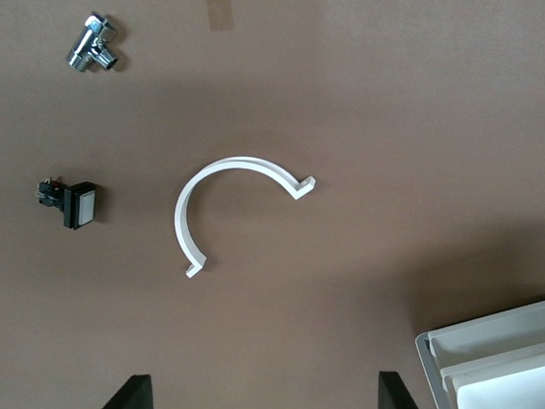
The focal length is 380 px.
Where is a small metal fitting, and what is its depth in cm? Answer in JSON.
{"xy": [95, 44], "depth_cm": 37.4}
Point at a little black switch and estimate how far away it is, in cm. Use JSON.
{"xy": [72, 205], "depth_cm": 43.2}
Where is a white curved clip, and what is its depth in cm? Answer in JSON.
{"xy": [183, 214], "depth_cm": 45.5}
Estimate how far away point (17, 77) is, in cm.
40.3
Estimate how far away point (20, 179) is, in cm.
45.4
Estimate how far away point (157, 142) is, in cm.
42.7
